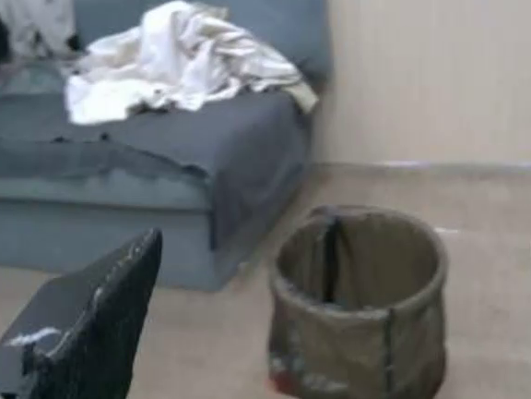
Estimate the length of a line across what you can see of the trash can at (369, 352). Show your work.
True size ~ 24.1 cm
Opposite edges: (268, 351), (445, 353)
Apparent size = sqrt((445 - 268)**2 + (353 - 351)**2) = 177 px
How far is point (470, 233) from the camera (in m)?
1.214
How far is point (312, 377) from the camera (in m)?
0.565
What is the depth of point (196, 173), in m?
0.979
